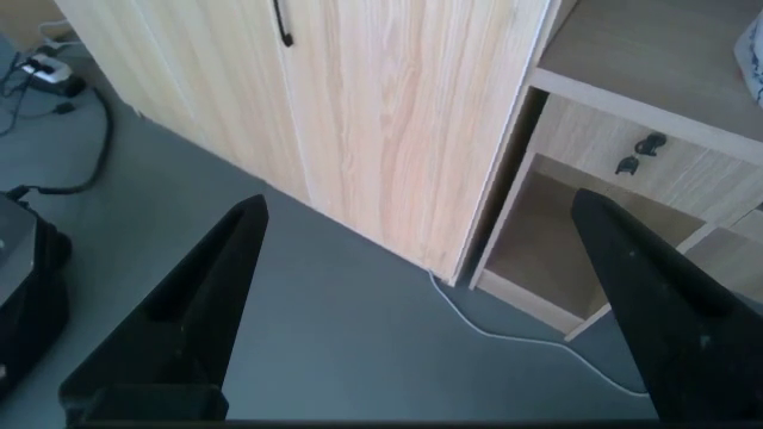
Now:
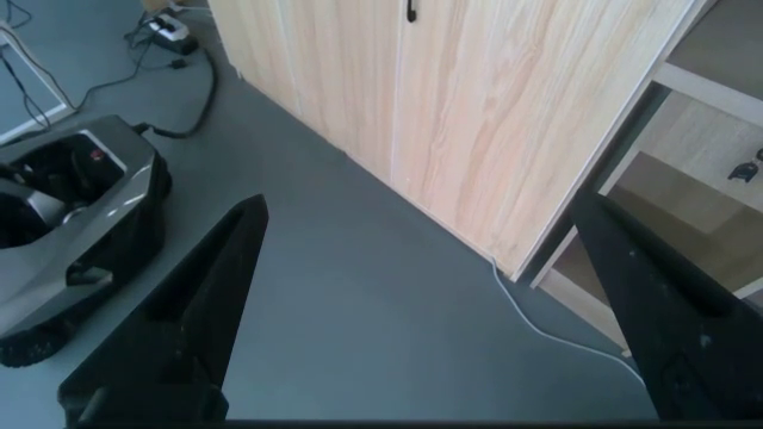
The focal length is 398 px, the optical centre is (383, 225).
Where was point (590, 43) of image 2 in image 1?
[464, 54]
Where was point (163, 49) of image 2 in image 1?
[44, 93]
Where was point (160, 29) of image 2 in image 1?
[35, 71]
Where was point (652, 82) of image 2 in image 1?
[530, 87]
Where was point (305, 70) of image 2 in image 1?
[200, 103]
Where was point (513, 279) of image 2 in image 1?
[451, 284]
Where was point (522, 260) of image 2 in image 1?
[454, 265]
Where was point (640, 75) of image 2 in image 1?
[518, 81]
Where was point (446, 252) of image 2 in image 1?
[381, 267]
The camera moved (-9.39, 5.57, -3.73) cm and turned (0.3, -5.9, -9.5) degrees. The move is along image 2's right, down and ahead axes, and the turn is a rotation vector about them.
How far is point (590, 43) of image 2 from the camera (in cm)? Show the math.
Match in image 1: (464, 54)
Lens distortion: small
With the camera's turn undone = (464, 54) rotated by (-0.3, 5.9, 9.5) degrees = (535, 71)
Disparity in x = 535 - 590 = -55 px
Pixels from centre = 535 - 383 = 152 px
Depth = (focal length * move right - pixels from centre * move ahead) / disparity = (398 * (-9.39) - 152 * (-3.73)) / (-55) = (-3737.22 - (-566.96)) / (-55) = -3170.26 / (-55) = 57.6 cm
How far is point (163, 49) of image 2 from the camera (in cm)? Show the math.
Match in image 1: (44, 93)
Lens distortion: small
With the camera's turn undone = (44, 93) rotated by (-0.3, 5.9, 9.5) degrees = (133, 58)
Disparity in x = 133 - 163 = -30 px
Pixels from centre = 133 - 383 = -250 px
Depth = (focal length * move right - pixels from centre * move ahead) / disparity = (398 * (-9.39) - (-250) * (-3.73)) / (-30) = (-3737.22 - 932.5) / (-30) = -4669.72 / (-30) = 155.7 cm
